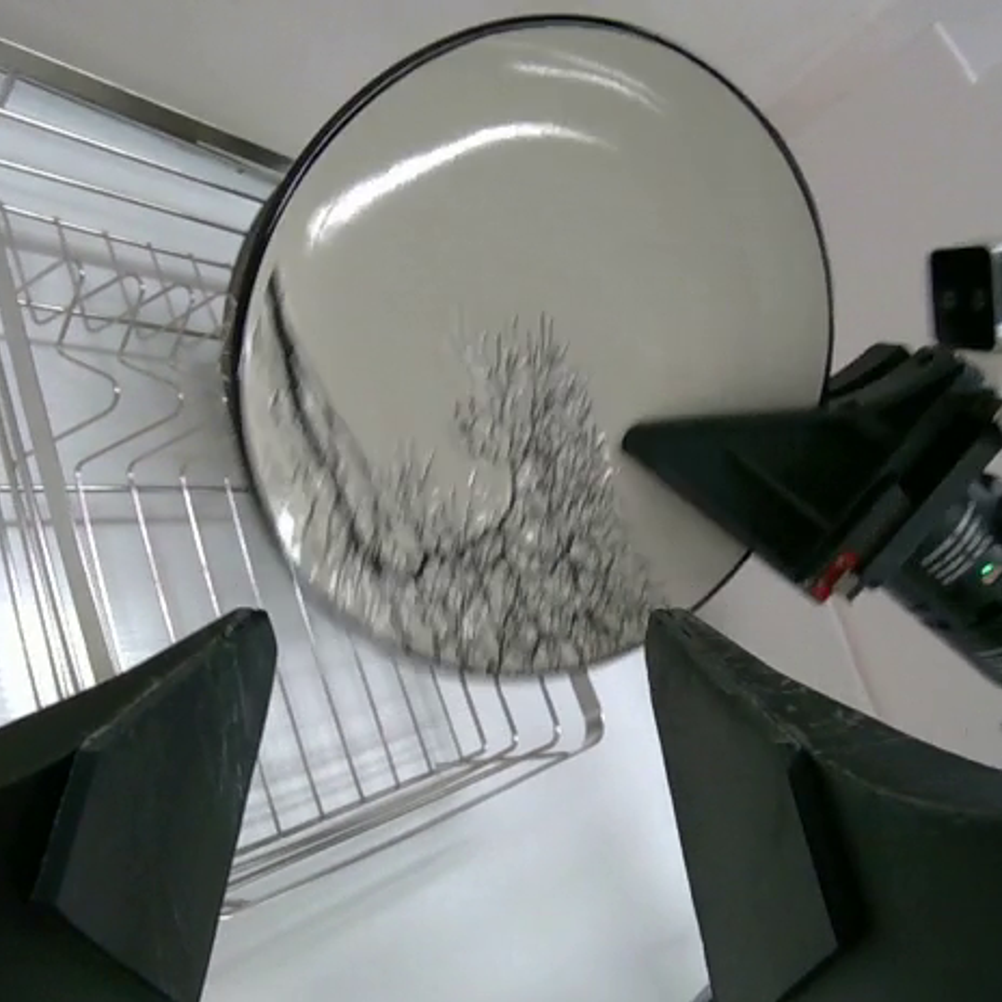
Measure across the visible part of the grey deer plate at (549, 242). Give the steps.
Real size ≈ 20.6 cm
Opposite edges: (384, 638), (663, 41)
Apparent size = sqrt((663 - 384)^2 + (638 - 41)^2) = 659 px
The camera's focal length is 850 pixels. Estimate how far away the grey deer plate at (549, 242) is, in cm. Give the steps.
Depth = focal length * real size / apparent size = 850 * 20.6 / 659 = 26.6 cm
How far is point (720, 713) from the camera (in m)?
0.106
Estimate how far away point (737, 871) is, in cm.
9.9
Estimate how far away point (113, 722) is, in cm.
9.2
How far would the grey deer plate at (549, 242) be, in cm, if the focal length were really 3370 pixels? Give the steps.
Depth = focal length * real size / apparent size = 3370 * 20.6 / 659 = 105.3 cm
